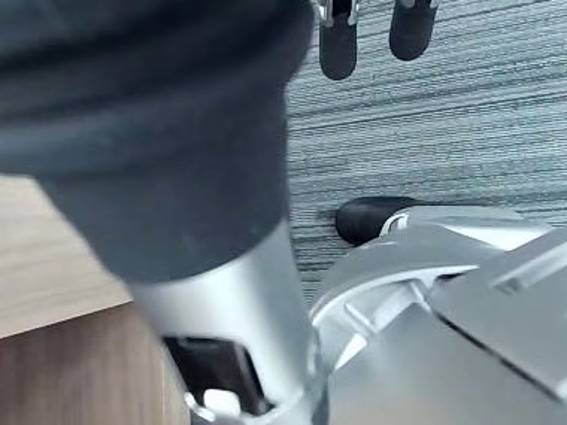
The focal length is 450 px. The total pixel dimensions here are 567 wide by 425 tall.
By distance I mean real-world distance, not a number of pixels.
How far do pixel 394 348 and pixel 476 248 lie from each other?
6.7 centimetres

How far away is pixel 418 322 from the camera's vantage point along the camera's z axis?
138 millimetres

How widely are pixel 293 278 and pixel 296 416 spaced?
2.7 cm

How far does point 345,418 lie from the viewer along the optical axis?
11.2 centimetres

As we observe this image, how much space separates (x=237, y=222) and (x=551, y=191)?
58.8 cm

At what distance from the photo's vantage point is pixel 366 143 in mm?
616

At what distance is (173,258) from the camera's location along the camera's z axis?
61 millimetres

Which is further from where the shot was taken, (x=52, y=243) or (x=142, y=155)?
(x=52, y=243)

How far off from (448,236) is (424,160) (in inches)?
16.24

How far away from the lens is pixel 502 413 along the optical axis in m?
0.104

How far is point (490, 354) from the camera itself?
4.56 inches

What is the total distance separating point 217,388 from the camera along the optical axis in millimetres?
78

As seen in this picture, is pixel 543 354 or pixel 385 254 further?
pixel 385 254

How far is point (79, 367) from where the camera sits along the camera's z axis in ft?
2.181

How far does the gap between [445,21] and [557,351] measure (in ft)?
1.883

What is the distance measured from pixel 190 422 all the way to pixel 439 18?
2.203 feet

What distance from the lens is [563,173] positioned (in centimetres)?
54.8

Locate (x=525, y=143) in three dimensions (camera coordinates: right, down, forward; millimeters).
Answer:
(295, -85, 559)

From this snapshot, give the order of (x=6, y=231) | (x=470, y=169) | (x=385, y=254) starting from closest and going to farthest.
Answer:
(x=385, y=254) → (x=6, y=231) → (x=470, y=169)

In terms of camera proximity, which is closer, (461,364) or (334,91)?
(461,364)

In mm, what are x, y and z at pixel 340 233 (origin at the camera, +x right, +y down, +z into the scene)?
(78, 27, 619)

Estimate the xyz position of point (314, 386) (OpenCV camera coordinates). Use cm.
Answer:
(0.5, 3.0, 8.2)

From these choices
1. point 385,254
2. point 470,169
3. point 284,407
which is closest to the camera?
point 284,407
